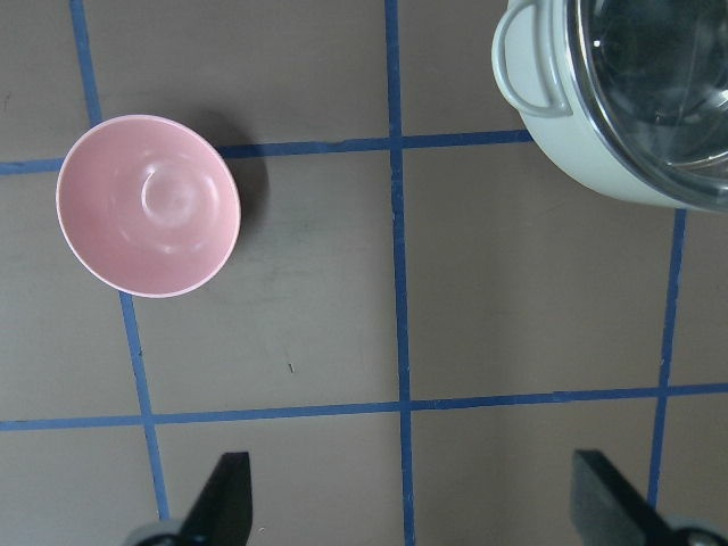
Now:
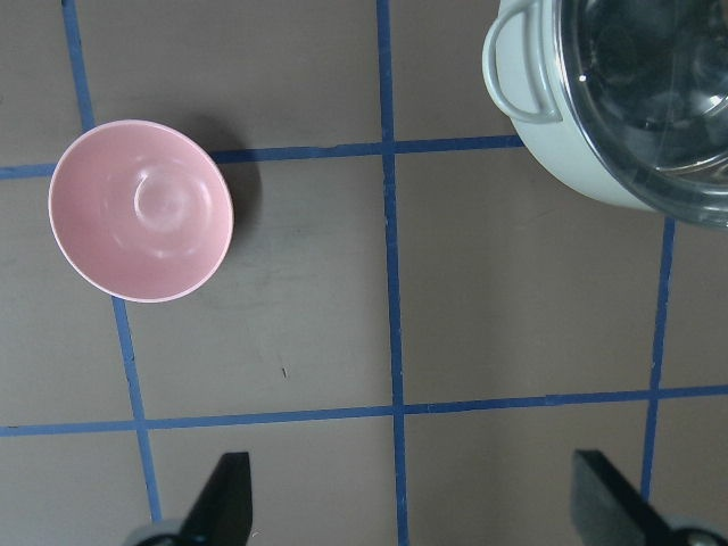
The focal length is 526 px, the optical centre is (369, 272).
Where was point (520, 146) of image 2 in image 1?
[529, 140]
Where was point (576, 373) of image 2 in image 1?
[584, 370]
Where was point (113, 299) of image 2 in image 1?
[120, 294]
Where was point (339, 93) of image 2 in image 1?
[346, 88]
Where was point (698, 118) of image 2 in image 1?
[710, 113]
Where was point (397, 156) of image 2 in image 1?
[405, 151]
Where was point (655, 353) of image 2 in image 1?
[664, 350]
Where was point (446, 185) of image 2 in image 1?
[454, 181]
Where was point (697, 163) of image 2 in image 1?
[710, 157]
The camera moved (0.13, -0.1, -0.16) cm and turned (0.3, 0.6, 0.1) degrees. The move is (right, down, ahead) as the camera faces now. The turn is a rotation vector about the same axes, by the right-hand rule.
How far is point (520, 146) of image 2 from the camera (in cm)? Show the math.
Match in image 1: (529, 140)
Lens distortion: small
Corrected for the turn = (529, 140) rotated by (-0.3, -0.6, -0.1) degrees = (523, 143)
Parallax in x = 523 − 520 = 3 px, too small to triangulate
Depth ≈ 43.2 cm
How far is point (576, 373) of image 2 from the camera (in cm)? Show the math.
Match in image 1: (584, 370)
Lens distortion: small
Corrected for the turn = (584, 370) rotated by (-0.3, -0.6, -0.1) degrees = (578, 372)
Parallax in x = 578 − 576 = 2 px, too small to triangulate
Depth ≈ 48.4 cm
